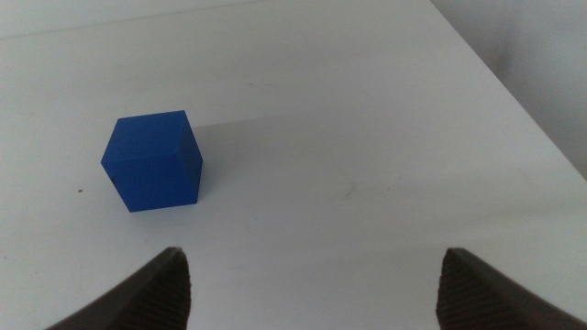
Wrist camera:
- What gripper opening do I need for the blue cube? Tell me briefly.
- Roughly 7.5cm.
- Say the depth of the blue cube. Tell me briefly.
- It's roughly 27.6cm from the lens.
